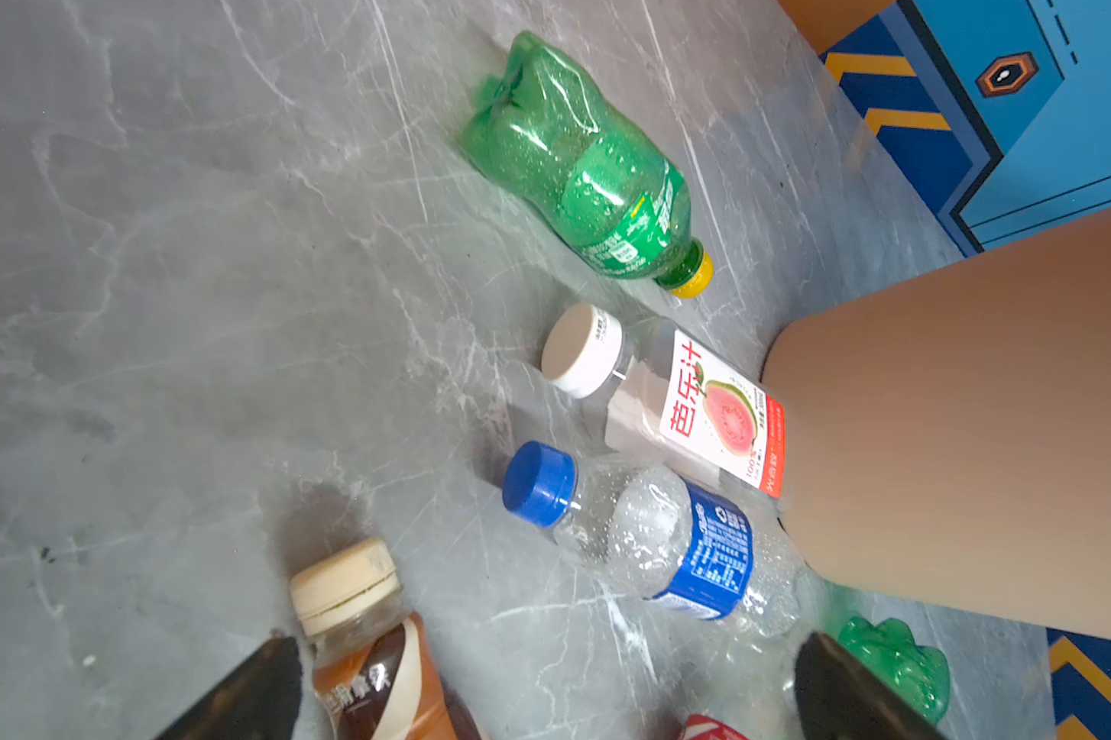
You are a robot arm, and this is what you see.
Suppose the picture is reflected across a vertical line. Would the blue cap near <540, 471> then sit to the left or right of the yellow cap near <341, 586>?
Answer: left
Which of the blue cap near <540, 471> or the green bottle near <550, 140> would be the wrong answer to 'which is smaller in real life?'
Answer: the green bottle
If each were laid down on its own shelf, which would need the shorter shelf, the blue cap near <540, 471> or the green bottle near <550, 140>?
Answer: the blue cap
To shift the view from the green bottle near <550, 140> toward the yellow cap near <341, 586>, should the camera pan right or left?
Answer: left
